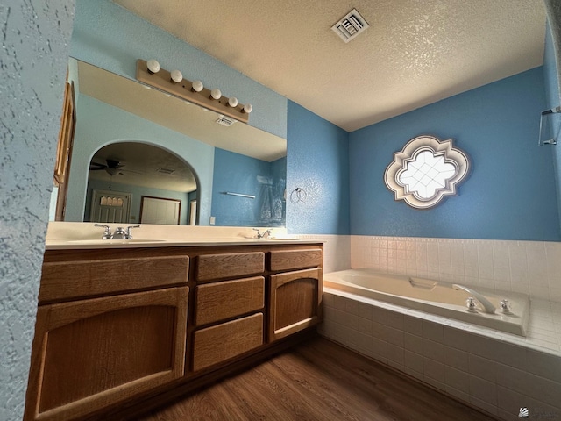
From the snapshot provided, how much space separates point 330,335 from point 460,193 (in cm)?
178

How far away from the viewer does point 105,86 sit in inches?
54.3

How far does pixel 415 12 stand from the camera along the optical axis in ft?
4.64

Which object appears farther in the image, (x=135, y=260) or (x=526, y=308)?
(x=526, y=308)

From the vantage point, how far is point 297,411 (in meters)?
1.10

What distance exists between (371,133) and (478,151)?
112 cm

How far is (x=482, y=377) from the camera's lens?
1118 mm

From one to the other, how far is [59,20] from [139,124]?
135cm

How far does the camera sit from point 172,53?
161cm

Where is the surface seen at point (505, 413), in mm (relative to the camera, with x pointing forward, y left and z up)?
(1047, -1059, -955)

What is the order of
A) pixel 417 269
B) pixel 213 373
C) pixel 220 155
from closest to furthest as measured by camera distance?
pixel 213 373, pixel 220 155, pixel 417 269

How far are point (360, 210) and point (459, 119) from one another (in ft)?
4.37

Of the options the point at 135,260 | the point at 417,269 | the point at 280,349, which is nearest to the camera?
the point at 135,260

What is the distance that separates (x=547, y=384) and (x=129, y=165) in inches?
97.8

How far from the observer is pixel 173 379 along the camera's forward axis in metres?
1.08

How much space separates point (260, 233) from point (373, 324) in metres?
1.13

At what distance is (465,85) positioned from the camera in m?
2.04

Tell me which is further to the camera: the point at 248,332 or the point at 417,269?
the point at 417,269

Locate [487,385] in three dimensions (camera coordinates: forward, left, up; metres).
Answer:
(1.10, -1.03, -0.87)

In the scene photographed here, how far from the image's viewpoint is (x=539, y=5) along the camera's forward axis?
52.1 inches

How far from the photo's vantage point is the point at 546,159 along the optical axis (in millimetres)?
1721

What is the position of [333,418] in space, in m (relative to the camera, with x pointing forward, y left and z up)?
(1.06, -0.25, -1.00)
